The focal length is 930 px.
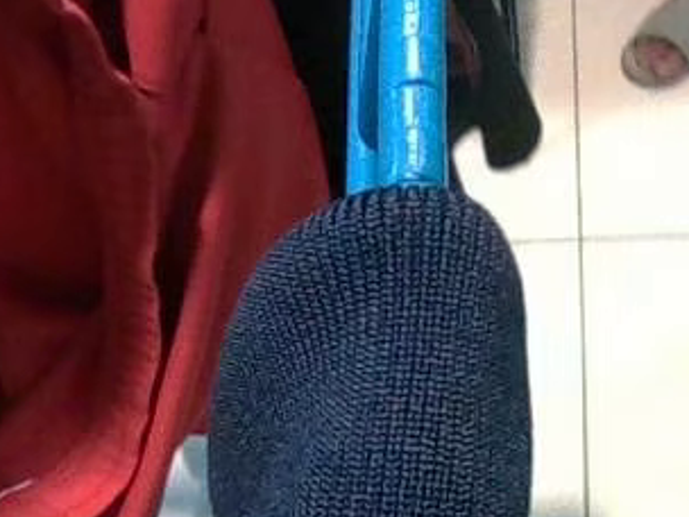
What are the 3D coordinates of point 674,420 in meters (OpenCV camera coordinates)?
(0.331, 0.164, 0.931)

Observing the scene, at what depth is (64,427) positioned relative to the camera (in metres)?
0.345

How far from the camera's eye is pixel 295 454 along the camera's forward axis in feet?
0.255

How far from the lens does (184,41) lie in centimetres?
29.8

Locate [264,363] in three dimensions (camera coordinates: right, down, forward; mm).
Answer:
(-8, 10, 88)

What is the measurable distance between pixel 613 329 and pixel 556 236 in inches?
5.97

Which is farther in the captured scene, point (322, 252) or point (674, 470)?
point (674, 470)

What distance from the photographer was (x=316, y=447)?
76 mm

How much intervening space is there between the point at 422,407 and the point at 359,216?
0.066ft

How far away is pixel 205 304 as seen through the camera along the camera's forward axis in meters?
0.337

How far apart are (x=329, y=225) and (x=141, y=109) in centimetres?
20.4

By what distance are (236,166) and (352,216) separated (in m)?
0.269

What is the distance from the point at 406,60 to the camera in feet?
0.358

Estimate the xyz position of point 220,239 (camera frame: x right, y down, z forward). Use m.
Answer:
(-0.046, -0.007, 0.341)

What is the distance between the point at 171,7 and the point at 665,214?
36.74 inches

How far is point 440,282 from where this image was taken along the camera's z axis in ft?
0.269

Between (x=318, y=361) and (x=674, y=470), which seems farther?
(x=674, y=470)

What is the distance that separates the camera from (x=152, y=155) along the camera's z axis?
292 millimetres

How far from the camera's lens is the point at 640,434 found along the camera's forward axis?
927mm
